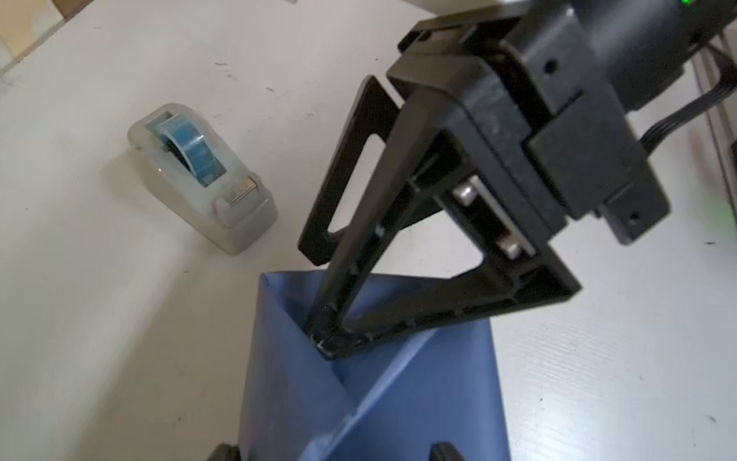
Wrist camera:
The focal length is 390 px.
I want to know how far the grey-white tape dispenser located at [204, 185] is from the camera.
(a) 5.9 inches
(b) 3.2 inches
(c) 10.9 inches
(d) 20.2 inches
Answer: c
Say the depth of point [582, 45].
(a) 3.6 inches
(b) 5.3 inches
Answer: a
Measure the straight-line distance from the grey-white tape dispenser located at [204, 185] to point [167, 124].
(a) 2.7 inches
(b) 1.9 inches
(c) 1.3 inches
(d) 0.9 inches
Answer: b
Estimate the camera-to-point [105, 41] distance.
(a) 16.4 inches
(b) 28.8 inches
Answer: a
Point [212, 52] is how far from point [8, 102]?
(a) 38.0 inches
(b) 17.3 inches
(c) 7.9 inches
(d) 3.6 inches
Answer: c
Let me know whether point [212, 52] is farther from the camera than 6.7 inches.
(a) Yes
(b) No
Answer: a
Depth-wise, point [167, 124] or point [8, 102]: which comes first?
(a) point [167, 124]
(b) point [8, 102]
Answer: a
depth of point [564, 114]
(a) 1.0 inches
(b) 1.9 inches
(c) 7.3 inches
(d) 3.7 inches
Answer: d
